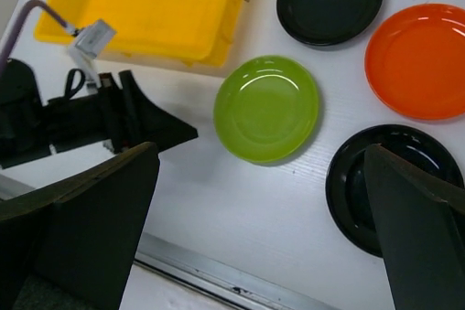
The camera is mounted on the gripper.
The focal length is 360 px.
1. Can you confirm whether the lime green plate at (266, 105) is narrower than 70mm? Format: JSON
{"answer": false}
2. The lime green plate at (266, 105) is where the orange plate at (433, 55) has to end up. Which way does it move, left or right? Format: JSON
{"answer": "left"}
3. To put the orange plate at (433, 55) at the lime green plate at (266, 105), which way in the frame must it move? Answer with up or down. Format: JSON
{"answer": "down"}
